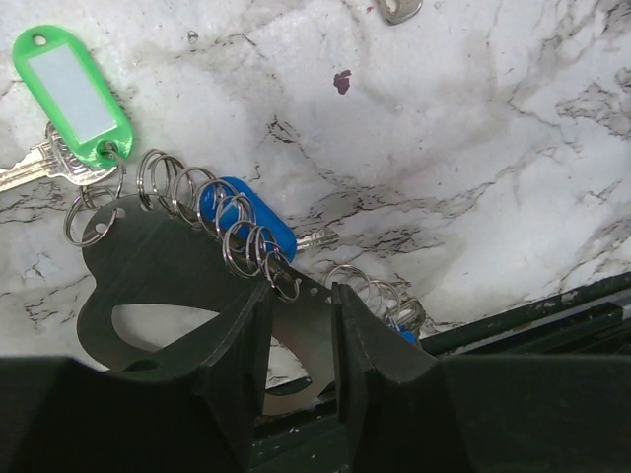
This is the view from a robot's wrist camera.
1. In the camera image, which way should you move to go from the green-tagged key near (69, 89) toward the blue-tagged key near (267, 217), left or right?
right
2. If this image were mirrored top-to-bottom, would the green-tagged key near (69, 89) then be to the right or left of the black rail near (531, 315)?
left
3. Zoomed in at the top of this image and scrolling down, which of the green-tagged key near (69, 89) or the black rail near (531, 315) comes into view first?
the green-tagged key
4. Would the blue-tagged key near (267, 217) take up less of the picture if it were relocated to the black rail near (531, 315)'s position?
yes
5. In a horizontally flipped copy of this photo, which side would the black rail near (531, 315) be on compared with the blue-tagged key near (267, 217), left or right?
left
